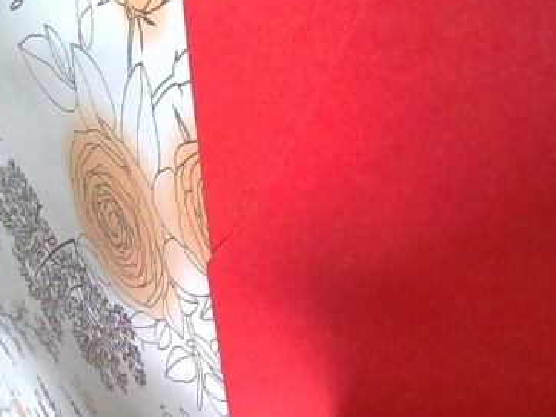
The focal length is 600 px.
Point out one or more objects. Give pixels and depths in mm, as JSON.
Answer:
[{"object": "paper", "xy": [501, 160], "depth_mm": 54}]

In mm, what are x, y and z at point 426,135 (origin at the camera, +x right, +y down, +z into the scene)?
(15, -7, 60)

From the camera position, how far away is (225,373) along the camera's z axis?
0.359 ft

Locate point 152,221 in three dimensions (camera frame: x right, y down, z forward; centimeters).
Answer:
(-2.3, 0.3, 11.5)

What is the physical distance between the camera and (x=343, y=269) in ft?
0.247

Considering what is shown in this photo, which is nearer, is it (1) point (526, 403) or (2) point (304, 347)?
(1) point (526, 403)

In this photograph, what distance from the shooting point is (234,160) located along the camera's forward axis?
87 mm

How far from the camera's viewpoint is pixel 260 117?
0.079 meters

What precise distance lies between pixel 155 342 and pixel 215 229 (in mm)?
48

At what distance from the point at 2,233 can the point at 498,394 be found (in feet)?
0.599

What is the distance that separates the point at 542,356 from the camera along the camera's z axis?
0.057m

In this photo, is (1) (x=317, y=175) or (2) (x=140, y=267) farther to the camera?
(2) (x=140, y=267)

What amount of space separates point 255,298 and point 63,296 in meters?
0.101

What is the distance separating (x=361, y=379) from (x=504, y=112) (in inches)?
1.65

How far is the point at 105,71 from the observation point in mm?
111

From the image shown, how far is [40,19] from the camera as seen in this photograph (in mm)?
125

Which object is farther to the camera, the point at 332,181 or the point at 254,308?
the point at 254,308

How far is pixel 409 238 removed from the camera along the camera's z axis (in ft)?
0.215
